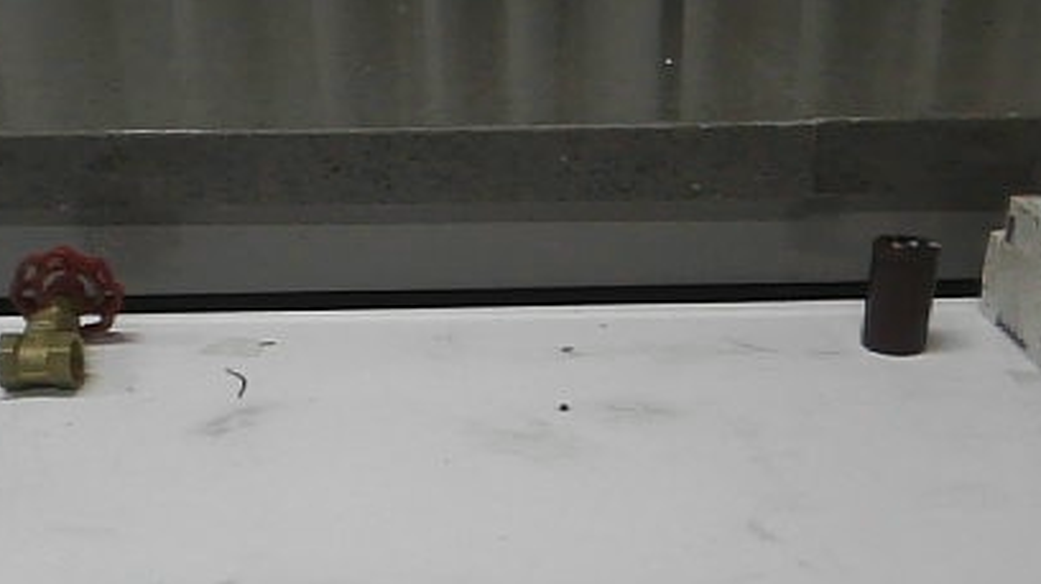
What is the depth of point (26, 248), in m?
0.66
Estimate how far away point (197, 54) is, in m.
1.24
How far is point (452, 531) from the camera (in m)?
0.46
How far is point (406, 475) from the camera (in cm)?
49.8
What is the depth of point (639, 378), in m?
0.57
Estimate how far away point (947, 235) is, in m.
0.66
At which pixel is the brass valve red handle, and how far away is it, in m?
(59, 286), 0.600 m
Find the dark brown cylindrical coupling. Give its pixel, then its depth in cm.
(899, 297), 57.8 cm
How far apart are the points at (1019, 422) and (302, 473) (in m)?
0.30
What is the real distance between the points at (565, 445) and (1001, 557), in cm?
17.2
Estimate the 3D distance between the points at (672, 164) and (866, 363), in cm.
13.6
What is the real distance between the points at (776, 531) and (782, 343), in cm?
17.8
